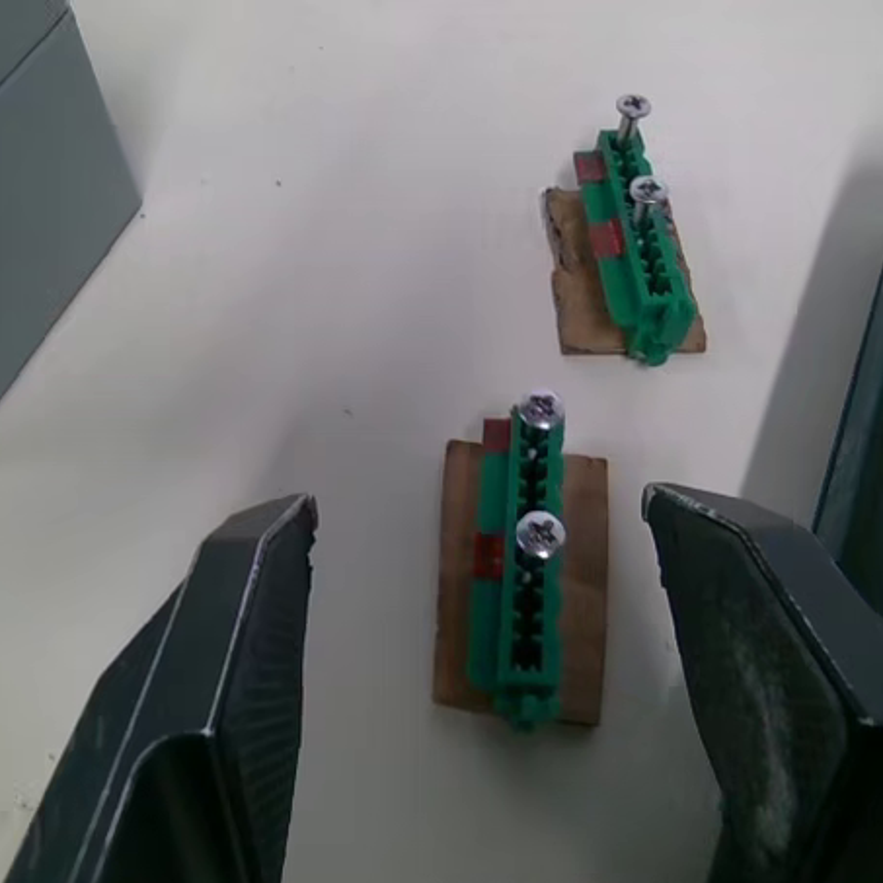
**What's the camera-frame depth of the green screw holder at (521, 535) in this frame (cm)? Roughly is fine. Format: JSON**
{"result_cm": 11}

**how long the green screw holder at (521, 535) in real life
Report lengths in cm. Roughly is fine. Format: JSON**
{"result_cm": 5}

